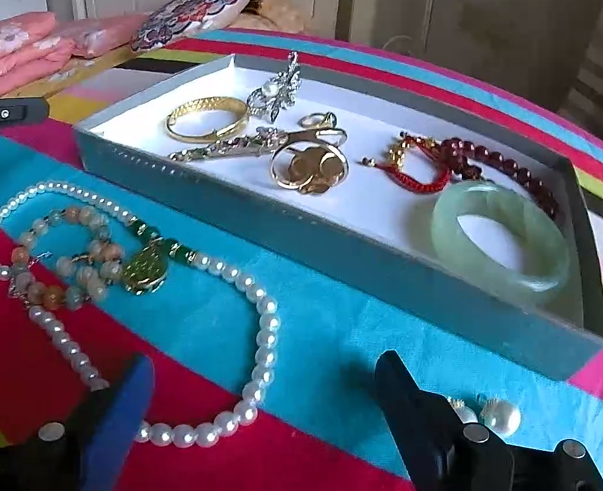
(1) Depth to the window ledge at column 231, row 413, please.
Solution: Window ledge not found.
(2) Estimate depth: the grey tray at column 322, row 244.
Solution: 142 mm.
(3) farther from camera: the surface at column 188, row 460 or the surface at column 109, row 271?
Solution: The surface at column 109, row 271.
